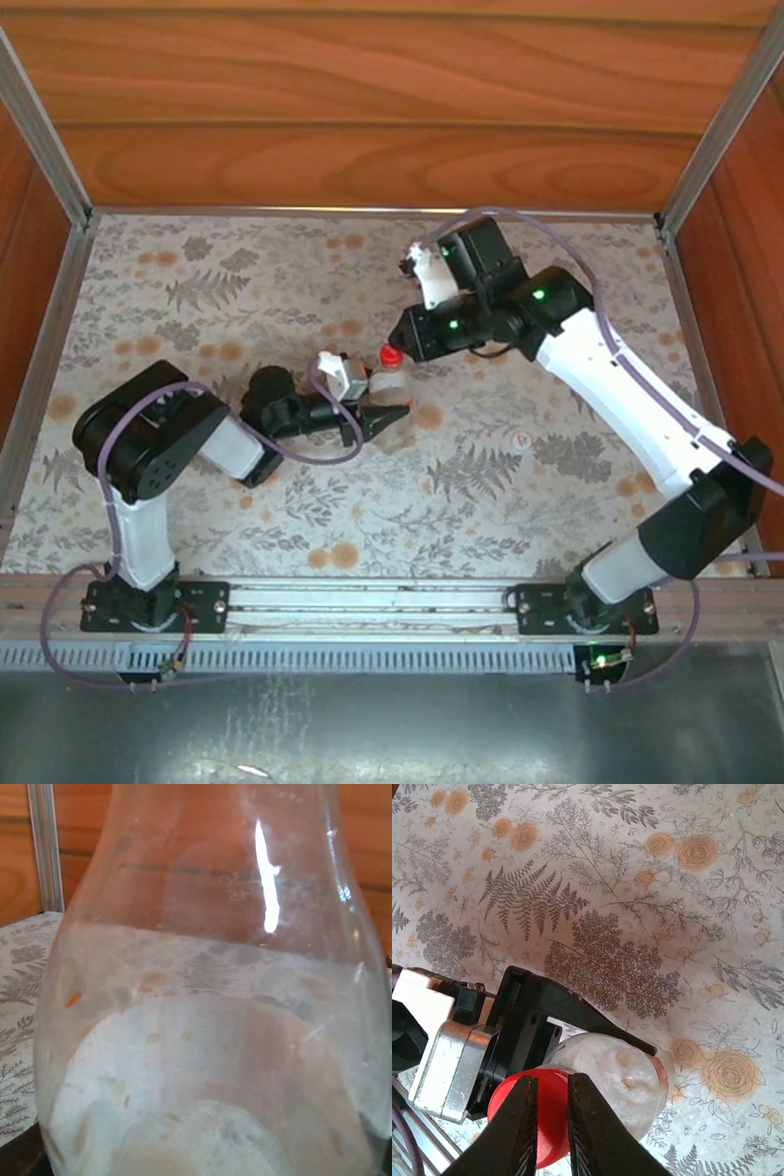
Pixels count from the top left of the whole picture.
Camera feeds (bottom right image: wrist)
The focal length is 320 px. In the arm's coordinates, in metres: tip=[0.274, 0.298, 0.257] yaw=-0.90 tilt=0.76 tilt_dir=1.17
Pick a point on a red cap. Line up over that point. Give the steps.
Red cap: at (552, 1113)
Spot straight below the gripper: (567, 1085)
Gap right in the picture ≈ -0.005 m
Gap up in the picture ≈ -0.008 m
Picture right, in the arm's axes = (cos(yaw), sin(yaw)) = (cos(-0.90), sin(-0.90)) = (0.622, -0.783)
Picture up, in the arm's axes = (-sin(yaw), cos(yaw)) = (0.783, 0.622)
Move = gap right × picture right + gap up × picture up = -0.005 × (0.622, -0.783) + (-0.008) × (0.783, 0.622) = (-0.009, -0.001) m
New position = tip + move = (0.274, 0.298) + (-0.009, -0.001) = (0.265, 0.297) m
Distance to move = √((-0.009)² + (-0.001)²) = 0.009 m
Lined up already (within 0.02 m)? 0.009 < 0.02, so yes
